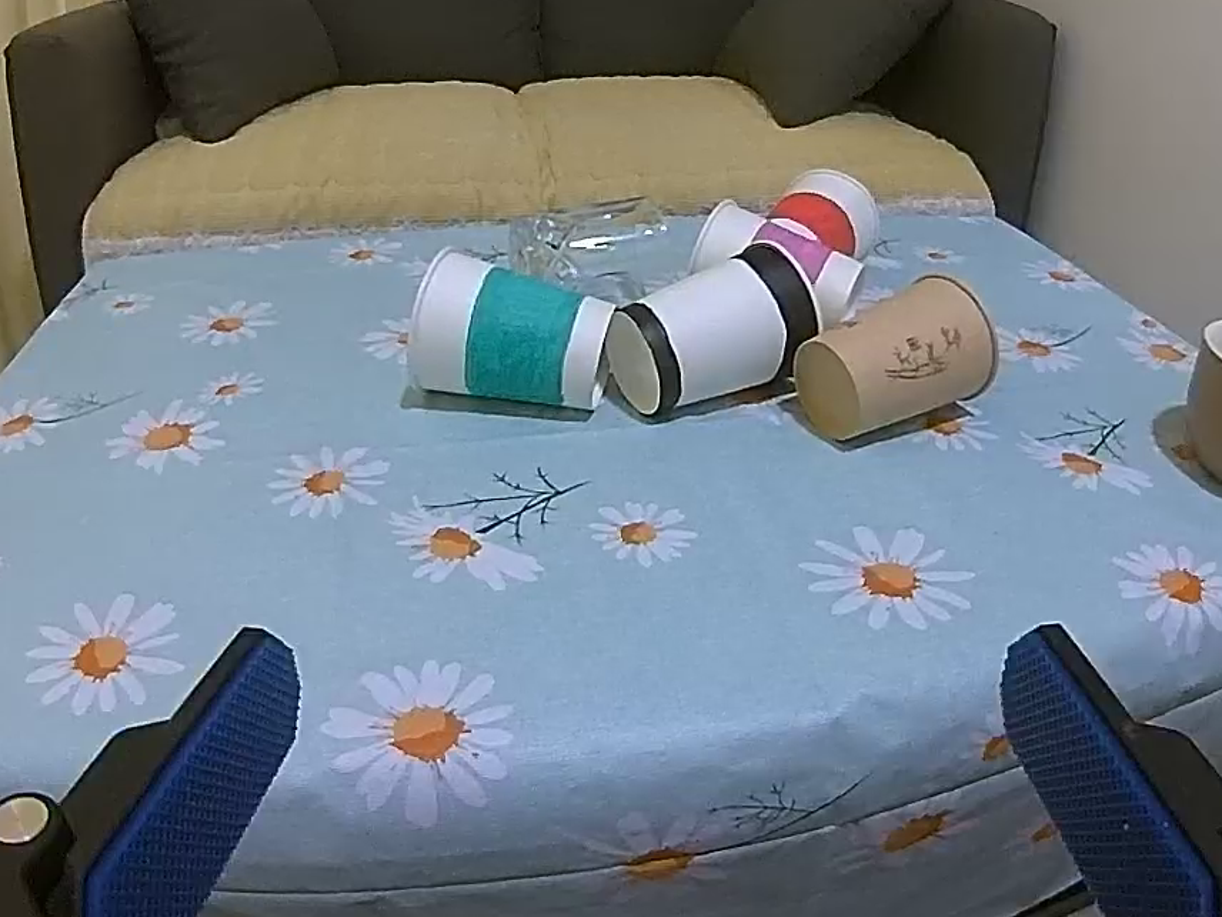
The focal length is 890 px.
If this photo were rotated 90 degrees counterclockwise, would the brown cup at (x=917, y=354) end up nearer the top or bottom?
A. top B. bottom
A
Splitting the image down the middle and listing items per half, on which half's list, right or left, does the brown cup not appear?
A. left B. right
A
